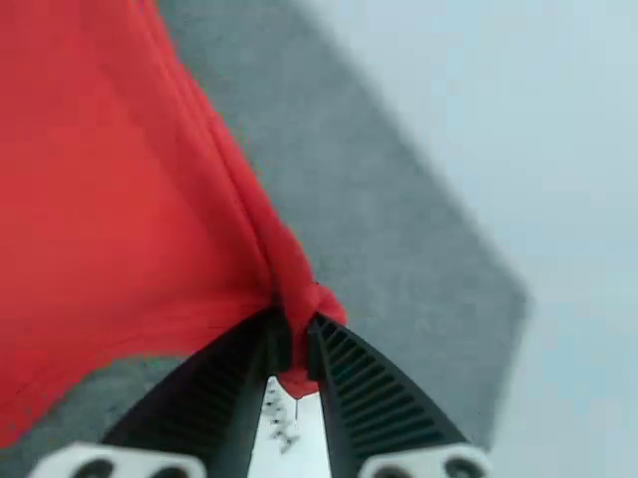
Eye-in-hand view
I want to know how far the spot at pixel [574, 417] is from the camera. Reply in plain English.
63.8 cm, roughly.
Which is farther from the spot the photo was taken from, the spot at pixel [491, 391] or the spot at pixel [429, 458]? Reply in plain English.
It's the spot at pixel [491, 391].
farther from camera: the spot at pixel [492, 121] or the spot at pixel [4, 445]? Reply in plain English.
The spot at pixel [492, 121], by depth.
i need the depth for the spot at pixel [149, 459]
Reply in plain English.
It's roughly 7.0 cm from the lens.
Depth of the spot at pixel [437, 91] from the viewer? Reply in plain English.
55.7 cm, roughly.
